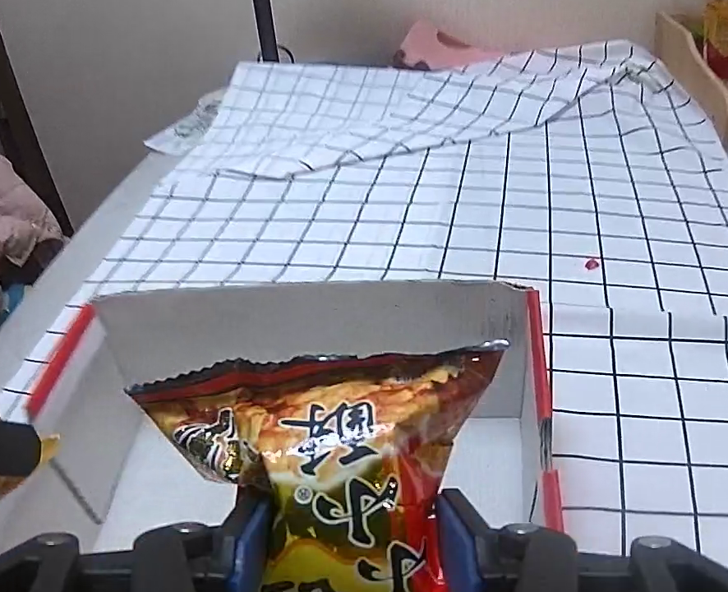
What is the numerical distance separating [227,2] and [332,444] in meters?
1.067

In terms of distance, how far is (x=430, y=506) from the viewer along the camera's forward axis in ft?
0.413

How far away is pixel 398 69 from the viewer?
0.943 meters

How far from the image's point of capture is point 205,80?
1.102m

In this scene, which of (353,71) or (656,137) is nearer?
(656,137)

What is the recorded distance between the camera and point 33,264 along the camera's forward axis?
1102 millimetres

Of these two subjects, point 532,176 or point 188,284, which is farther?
point 532,176

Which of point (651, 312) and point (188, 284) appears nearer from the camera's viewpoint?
point (651, 312)

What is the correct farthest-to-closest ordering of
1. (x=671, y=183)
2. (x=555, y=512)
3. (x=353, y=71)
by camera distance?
(x=353, y=71) → (x=671, y=183) → (x=555, y=512)

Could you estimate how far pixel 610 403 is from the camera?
1.290 ft

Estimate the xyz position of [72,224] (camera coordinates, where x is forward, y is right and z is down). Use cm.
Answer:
(136.9, -70.6, -18.6)

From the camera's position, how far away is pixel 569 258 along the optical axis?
1.735 feet

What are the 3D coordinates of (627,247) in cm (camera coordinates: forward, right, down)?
(53.3, 24.4, -4.9)

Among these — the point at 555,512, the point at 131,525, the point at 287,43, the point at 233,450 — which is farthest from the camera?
the point at 287,43

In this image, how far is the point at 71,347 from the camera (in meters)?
0.349

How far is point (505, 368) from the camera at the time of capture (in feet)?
1.212

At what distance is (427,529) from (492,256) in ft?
1.452

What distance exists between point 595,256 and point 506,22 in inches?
24.46

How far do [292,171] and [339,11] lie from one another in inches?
18.24

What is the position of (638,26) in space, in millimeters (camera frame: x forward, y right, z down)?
(915, 472, -478)

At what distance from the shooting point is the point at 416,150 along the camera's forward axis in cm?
72.9

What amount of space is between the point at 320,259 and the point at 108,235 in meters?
0.278

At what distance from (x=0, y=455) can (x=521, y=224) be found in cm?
51.3
